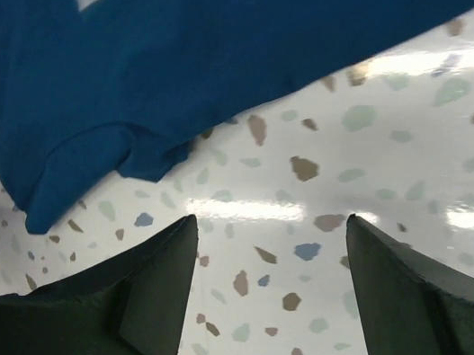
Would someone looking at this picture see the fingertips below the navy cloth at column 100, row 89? yes
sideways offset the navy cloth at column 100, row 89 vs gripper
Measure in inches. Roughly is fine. 5 inches to the left
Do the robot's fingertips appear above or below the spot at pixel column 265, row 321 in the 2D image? above
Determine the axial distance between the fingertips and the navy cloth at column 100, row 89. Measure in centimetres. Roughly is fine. 13 centimetres
